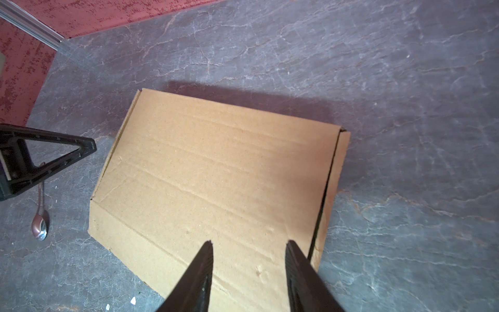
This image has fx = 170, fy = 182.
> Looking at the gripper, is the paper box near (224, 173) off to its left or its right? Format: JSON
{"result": "left"}
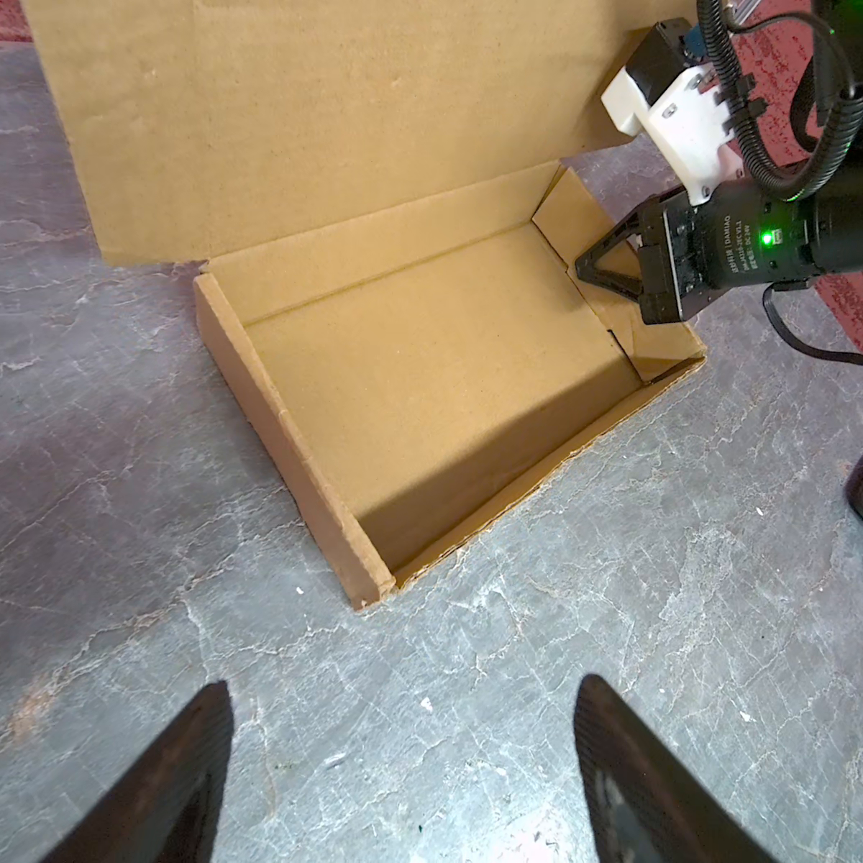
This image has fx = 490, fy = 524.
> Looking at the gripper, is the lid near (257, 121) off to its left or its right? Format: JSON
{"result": "left"}
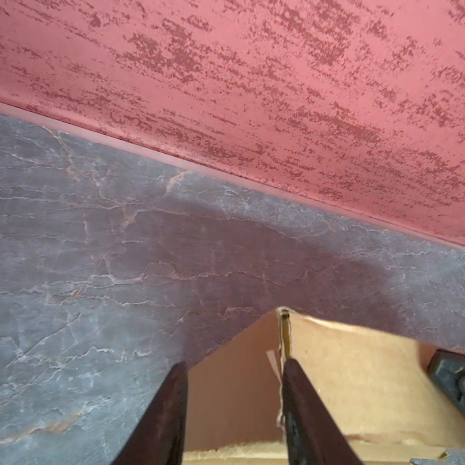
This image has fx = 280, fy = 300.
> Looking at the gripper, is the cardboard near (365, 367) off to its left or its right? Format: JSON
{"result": "right"}
